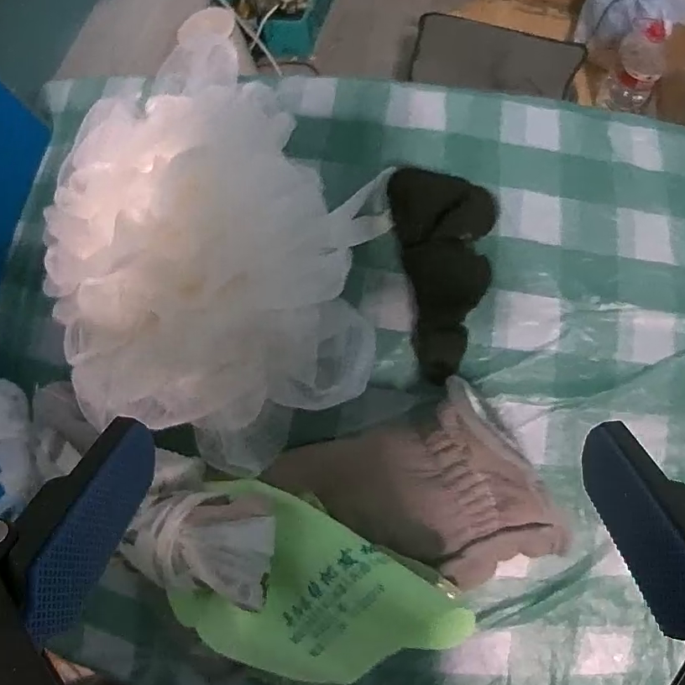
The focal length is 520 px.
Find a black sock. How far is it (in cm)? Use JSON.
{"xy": [440, 274], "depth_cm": 23.4}
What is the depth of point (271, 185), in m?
0.189
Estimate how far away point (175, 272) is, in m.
0.180
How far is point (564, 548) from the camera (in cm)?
18.0
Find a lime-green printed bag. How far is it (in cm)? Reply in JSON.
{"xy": [331, 602], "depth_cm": 15.6}
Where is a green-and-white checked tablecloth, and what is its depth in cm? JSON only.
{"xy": [641, 207], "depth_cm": 26.6}
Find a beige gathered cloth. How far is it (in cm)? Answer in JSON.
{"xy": [473, 493], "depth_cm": 18.4}
